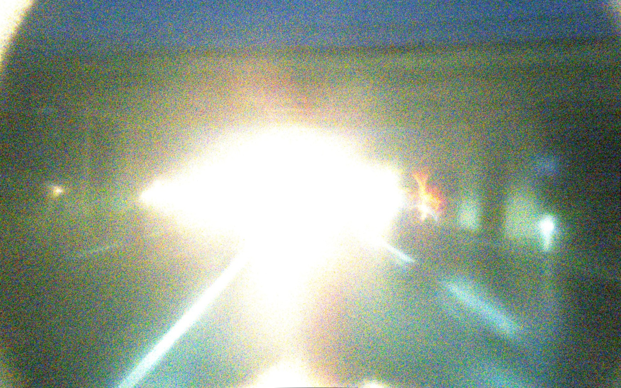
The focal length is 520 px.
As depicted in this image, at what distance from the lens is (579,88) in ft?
60.5

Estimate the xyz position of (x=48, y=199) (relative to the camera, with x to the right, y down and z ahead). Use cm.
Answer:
(-1147, 35, 2241)

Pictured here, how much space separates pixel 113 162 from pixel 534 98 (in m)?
26.1

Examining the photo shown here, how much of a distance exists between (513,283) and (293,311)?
11.1 metres

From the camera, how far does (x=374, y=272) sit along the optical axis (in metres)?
52.4

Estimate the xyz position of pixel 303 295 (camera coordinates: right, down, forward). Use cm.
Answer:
(-18, 148, 772)

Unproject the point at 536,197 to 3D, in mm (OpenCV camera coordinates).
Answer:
(6801, 184, 16086)

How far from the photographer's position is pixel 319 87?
69.5 ft

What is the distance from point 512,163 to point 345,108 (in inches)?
356

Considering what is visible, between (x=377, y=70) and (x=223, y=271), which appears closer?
(x=223, y=271)

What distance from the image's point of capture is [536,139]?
16.1 metres

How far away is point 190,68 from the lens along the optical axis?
21310 millimetres

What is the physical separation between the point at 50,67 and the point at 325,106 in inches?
485

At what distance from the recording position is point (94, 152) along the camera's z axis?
88.3 feet

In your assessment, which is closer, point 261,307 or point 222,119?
point 261,307

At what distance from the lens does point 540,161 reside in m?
16.0

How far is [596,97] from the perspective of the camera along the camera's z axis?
18376 millimetres

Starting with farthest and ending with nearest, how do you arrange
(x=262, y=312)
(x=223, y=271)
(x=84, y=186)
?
1. (x=84, y=186)
2. (x=223, y=271)
3. (x=262, y=312)

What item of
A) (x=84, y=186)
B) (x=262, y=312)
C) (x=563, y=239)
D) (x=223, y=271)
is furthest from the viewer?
(x=84, y=186)

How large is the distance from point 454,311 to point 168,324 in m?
3.59

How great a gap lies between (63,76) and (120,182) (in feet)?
35.4

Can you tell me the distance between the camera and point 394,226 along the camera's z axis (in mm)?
52512

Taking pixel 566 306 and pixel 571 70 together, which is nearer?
pixel 566 306
